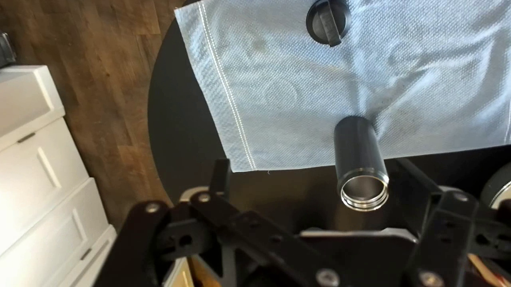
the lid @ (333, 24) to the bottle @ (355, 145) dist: 21.4cm
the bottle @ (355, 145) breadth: 8.1cm
